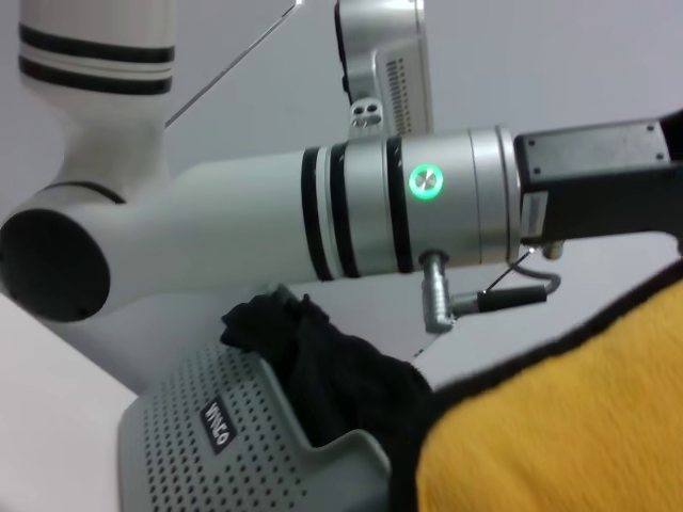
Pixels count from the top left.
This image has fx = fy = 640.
<question>If I'm looking through this camera, how far away is the spot at [197, 32]? Use inches. Format: JSON</question>
<answer>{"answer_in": 24.3}</answer>
<question>how far away is the spot at [136, 494] from the camera in this shot
Use inches. Format: JSON</question>
<answer>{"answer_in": 19.5}</answer>
<question>Which one is less deep in the scene, the spot at [196, 223] or the spot at [183, 317]? Format: JSON</question>
<answer>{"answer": "spot at [196, 223]"}</answer>
